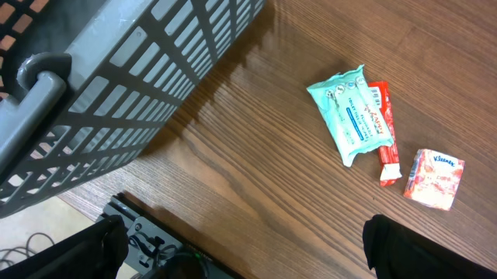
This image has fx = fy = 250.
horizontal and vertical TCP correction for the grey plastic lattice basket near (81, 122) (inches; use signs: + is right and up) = (-4, 1)
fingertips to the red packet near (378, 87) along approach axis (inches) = 12
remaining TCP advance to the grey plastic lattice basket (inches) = 3
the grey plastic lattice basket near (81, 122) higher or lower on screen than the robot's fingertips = higher
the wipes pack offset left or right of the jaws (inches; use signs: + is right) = 6
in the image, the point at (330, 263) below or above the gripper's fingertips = below
